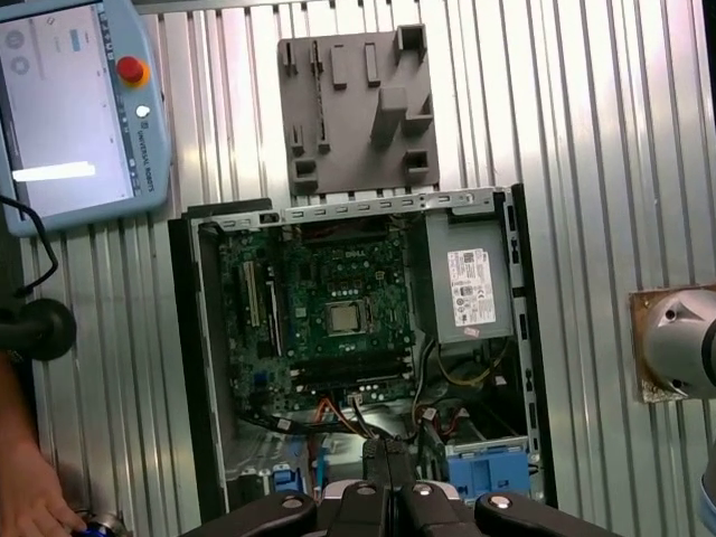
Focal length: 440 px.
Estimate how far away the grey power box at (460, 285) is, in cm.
45.8
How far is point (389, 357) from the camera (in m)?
0.598
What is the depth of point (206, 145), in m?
0.608
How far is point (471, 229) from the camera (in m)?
0.462
